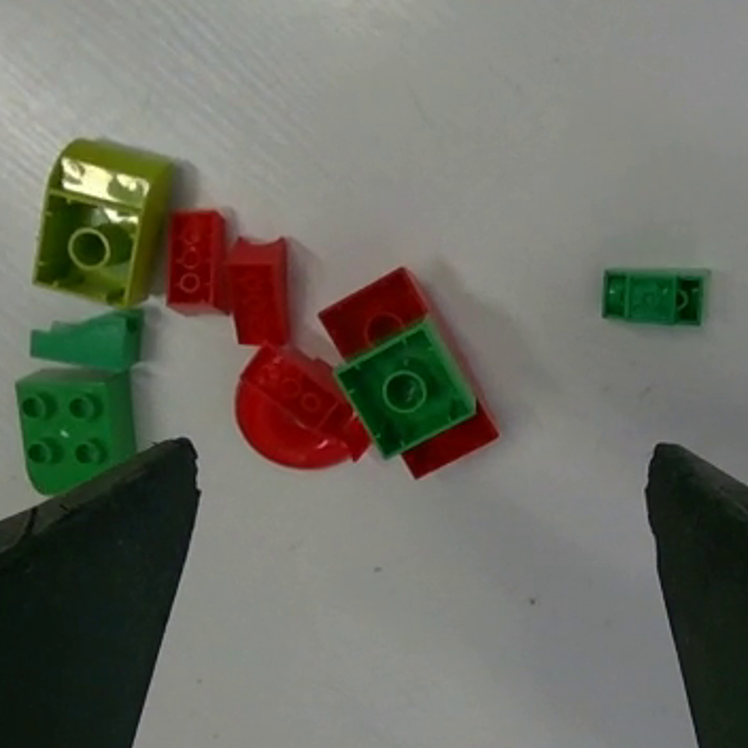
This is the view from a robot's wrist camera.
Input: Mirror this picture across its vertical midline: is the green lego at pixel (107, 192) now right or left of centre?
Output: right
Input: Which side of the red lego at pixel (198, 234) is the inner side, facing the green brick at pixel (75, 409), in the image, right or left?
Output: left
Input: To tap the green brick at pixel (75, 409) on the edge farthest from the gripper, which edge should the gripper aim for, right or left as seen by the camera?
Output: left
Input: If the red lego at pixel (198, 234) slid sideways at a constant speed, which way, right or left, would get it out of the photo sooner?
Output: left
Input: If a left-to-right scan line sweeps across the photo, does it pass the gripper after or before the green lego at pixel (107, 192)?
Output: after
